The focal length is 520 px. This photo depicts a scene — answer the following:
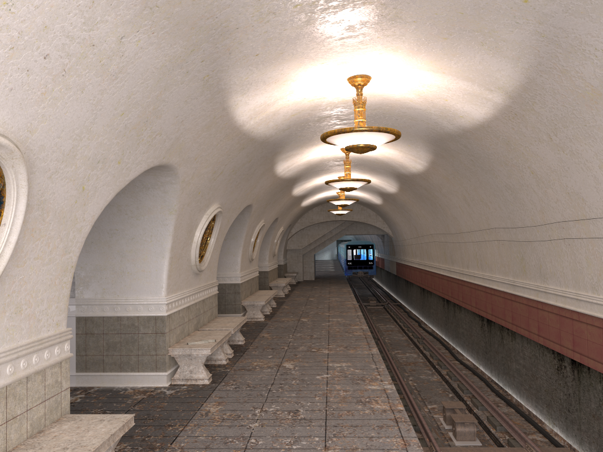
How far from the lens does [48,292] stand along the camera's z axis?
4226mm

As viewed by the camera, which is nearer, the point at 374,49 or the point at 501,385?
the point at 374,49

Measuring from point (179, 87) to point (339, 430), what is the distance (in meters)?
3.74

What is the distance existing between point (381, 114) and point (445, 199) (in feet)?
14.7

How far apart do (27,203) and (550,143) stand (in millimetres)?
5449

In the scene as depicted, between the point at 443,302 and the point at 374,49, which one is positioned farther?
the point at 443,302

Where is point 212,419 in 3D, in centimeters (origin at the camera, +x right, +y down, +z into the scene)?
(-99, 215, 582)

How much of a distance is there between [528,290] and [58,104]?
25.3 feet

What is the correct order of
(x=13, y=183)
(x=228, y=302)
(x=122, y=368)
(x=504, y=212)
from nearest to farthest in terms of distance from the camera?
(x=13, y=183) → (x=122, y=368) → (x=504, y=212) → (x=228, y=302)

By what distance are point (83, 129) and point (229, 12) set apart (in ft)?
4.66

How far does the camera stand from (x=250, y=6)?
13.4ft

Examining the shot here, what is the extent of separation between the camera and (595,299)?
643 cm

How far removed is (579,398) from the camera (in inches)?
283

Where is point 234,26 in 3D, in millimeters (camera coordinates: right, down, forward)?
(-554, -1637, 4290)

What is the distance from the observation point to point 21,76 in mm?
2976

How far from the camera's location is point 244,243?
1331cm

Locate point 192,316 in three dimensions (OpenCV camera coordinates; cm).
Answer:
(-181, 150, 864)

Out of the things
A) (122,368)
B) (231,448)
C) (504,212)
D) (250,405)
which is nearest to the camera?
(231,448)

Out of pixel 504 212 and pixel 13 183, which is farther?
pixel 504 212

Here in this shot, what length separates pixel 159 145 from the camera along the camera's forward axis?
208 inches

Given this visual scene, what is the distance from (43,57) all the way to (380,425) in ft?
15.1

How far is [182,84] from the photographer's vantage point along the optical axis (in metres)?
4.66

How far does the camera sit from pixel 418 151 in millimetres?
10176
